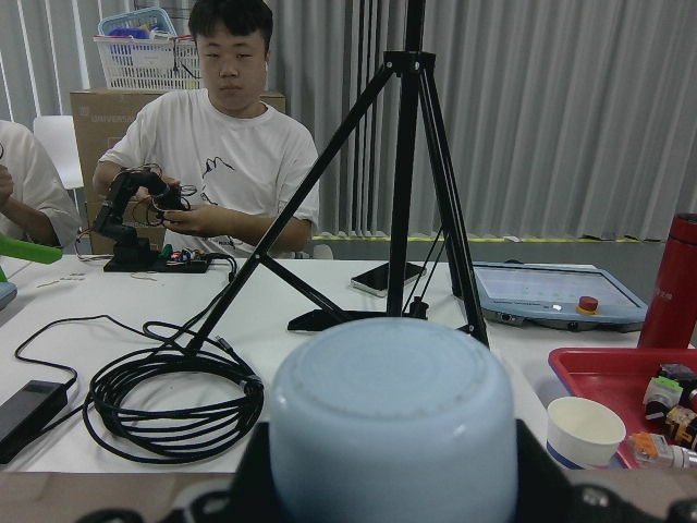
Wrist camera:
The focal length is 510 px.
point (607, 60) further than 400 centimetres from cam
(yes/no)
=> No
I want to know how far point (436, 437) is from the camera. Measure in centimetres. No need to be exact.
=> Somewhere near 10 centimetres.
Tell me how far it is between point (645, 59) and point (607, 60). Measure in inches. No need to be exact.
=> approx 10 inches
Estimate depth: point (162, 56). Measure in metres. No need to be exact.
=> Maybe 2.29 metres.
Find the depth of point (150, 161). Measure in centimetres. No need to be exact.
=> That's 143 centimetres.
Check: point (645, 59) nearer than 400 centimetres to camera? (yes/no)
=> Yes
